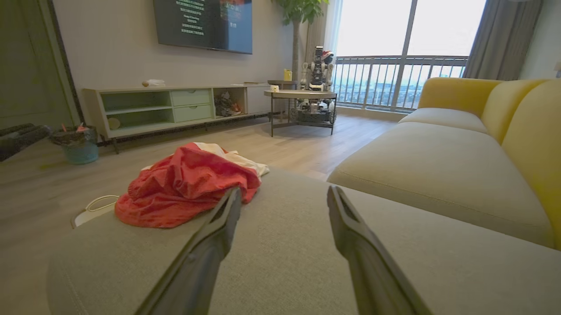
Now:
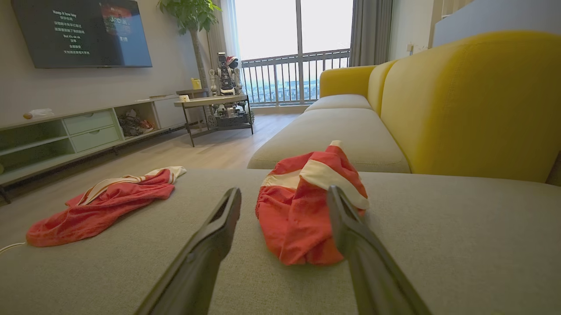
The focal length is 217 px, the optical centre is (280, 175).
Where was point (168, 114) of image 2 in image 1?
[256, 101]
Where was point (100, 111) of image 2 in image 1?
[201, 89]
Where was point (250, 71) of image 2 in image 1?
[343, 68]
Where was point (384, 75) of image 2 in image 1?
[518, 97]
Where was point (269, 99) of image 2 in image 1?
[356, 99]
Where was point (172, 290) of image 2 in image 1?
on the gripper
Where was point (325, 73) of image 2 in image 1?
[432, 81]
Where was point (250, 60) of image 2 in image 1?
[346, 57]
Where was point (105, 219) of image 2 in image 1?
[186, 213]
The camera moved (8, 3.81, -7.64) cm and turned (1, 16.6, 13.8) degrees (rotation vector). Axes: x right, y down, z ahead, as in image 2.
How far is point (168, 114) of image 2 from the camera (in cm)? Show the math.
Same point in image 1: (256, 101)
Lens distortion: small
Without the rotation = (256, 101) rotated by (-1, -16.6, -13.8) degrees = (170, 115)
Parallax in x = 170 - 168 = 2 px, too small to triangulate
Depth by eye ≈ 268.3 cm
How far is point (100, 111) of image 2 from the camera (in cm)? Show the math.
Same point in image 1: (201, 89)
Lens distortion: small
Without the rotation = (201, 89) rotated by (-1, -16.6, -13.8) degrees = (97, 111)
Parallax in x = 97 - 100 = -3 px, too small to triangulate
Depth by eye ≈ 195.4 cm
